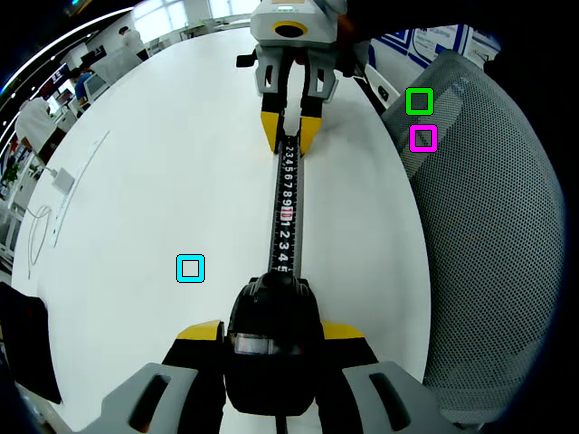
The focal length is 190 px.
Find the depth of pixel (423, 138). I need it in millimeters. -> 198 millimetres
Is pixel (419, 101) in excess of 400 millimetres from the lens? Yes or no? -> no
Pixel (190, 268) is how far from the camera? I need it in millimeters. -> 164 millimetres
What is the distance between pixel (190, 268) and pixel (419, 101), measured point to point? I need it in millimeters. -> 377 millimetres
